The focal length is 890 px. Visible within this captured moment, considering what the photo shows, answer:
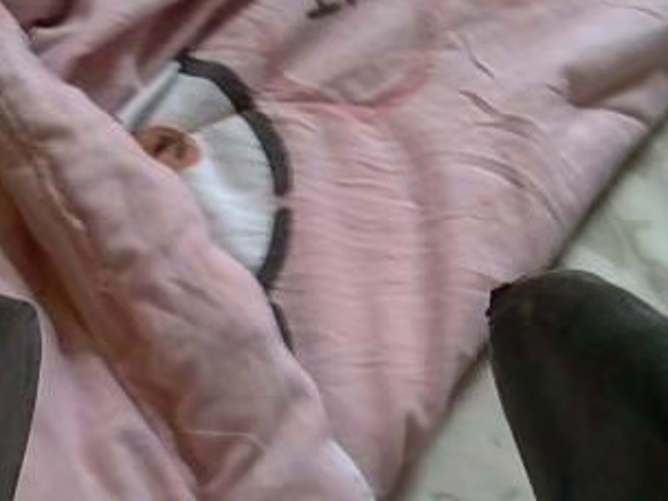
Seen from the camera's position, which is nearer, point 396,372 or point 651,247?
point 396,372

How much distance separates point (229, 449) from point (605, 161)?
0.202 m

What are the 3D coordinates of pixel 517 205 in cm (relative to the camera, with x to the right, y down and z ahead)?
(7.0, -1.7, 35.1)

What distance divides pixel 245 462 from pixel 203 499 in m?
0.017

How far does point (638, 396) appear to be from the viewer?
2.89 inches

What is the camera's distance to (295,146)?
367 millimetres

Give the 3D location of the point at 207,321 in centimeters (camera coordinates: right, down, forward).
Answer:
(-4.1, 2.3, 27.4)

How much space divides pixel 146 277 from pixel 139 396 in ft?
0.124

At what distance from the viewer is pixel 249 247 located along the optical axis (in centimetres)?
33.9

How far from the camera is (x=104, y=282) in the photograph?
276 millimetres

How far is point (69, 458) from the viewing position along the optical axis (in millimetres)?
242

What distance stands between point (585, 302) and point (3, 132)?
24.6cm

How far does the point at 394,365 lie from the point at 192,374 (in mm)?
79

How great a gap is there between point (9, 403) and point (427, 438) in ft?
0.808

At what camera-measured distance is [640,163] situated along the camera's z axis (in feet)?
1.299

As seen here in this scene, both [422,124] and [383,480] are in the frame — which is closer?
[383,480]

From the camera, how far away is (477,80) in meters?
0.381

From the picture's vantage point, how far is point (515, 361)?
4.03 inches

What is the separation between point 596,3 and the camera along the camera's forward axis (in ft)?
1.310

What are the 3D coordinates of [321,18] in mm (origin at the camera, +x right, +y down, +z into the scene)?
(-7, -103, 396)
